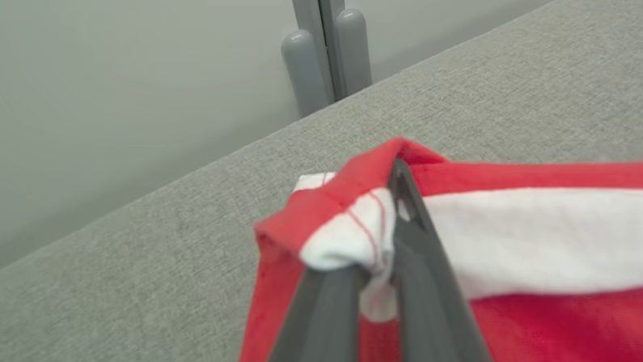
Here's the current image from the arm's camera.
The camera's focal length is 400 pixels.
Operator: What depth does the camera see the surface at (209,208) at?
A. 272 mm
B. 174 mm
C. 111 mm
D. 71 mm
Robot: B
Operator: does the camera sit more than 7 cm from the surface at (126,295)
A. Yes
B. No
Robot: A
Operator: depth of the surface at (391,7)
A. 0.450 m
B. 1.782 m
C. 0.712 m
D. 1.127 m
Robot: A
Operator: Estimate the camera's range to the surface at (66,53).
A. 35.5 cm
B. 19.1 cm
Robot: A
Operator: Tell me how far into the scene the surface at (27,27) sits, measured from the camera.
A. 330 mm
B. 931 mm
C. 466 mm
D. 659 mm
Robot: A
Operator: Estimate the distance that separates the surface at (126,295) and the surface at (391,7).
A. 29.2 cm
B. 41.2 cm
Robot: B
